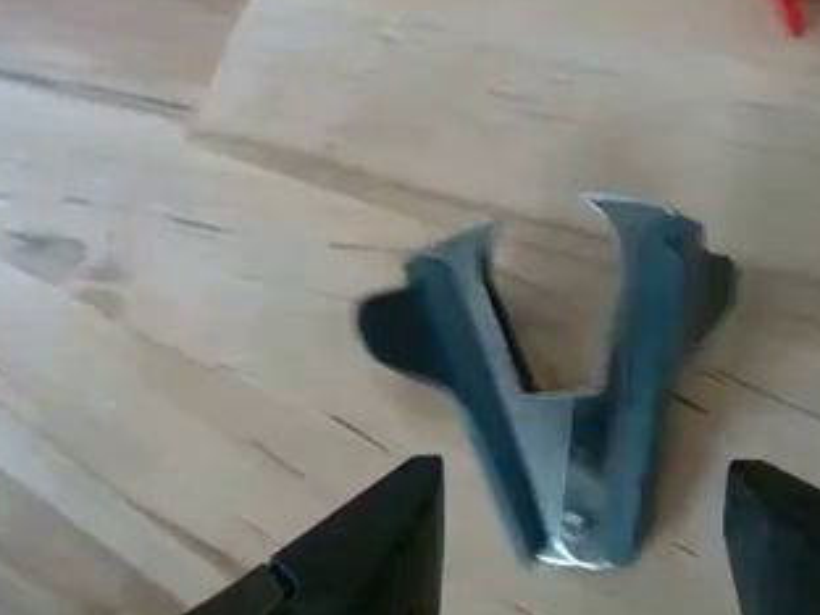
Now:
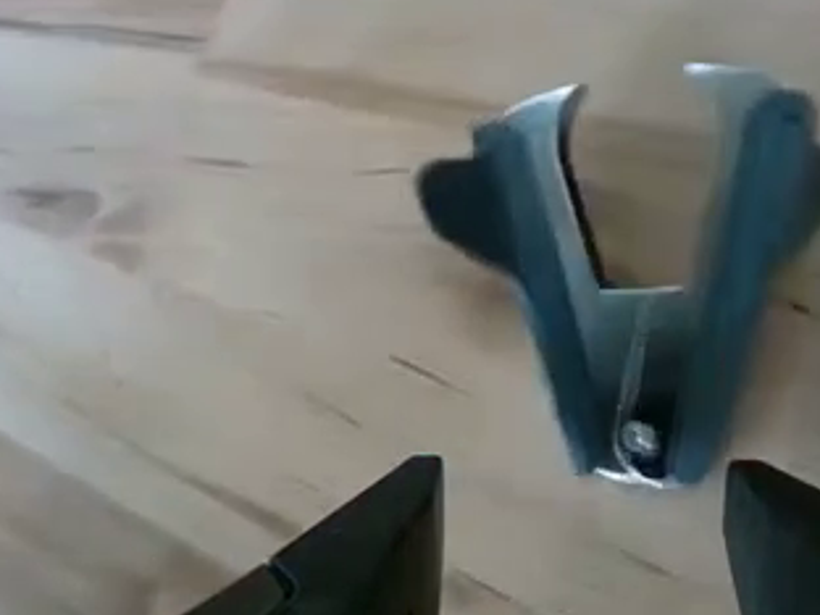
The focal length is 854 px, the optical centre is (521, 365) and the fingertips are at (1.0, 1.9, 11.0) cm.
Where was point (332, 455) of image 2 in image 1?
[277, 503]
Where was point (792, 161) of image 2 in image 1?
[677, 282]
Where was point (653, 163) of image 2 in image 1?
[576, 262]
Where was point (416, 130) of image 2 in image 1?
[370, 210]
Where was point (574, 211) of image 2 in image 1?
[499, 326]
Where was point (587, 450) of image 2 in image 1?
[526, 539]
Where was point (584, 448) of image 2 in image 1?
[523, 536]
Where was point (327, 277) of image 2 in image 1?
[284, 338]
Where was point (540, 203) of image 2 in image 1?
[468, 320]
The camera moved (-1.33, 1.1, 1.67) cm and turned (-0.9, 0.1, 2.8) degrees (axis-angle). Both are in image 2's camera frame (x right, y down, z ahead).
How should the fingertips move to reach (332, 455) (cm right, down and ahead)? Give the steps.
In image 1: (277, 503)
Lens distortion: small
With the camera's turn undone = (277, 503) rotated by (0.9, -0.1, -2.8) degrees = (283, 501)
Disparity in x = 283 − 332 = -49 px
Pixels from centre = 283 − 521 = -238 px
Depth = (focal length × move right − pixels from centre × move ahead) ÷ disparity = (854 × (-1.33) − (-238) × 1.67) ÷ (-49) = (-1135.82 − (-397.46)) ÷ (-49) = -738.36 ÷ (-49) = 15.1 cm
Right of the camera = (x − centre x) × depth ÷ focal length = (332 − 521) × 15.1 ÷ 854 = -3.3 cm
Down from the camera = (y − centre y) × depth ÷ focal length = (455 − 365) × 15.1 ÷ 854 = 1.6 cm
Offset = (right, down, depth) − fingertips = (-3.3, 1.6, 15.1) − (1.0, 1.9, 11.0) = (-4.3, -0.3, 4.1) cm
Would the fingertips close on that exact spot? no
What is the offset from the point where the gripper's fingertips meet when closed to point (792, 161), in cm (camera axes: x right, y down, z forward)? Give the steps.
In image 1: (677, 282)
Lens distortion: small
With the camera's turn undone = (677, 282) rotated by (0.9, -0.1, -2.8) degrees = (671, 261)
Disparity in x = 671 − 792 = -121 px
Pixels from centre = 671 − 521 = 150 px
Depth = (focal length × move right − pixels from centre × move ahead) ÷ disparity = (854 × (-1.33) − 150 × 1.67) ÷ (-121) = (-1135.82 − 250.5) ÷ (-121) = -1386.32 ÷ (-121) = 11.5 cm
Right of the camera = (x − centre x) × depth ÷ focal length = (792 − 521) × 11.5 ÷ 854 = 3.6 cm
Down from the camera = (y − centre y) × depth ÷ focal length = (161 − 365) × 11.5 ÷ 854 = -2.7 cm
Offset = (right, down, depth) − fingertips = (3.6, -2.7, 11.5) − (1.0, 1.9, 11.0) = (2.6, -4.6, 0.5) cm
Would the fingertips close on that exact spot? no
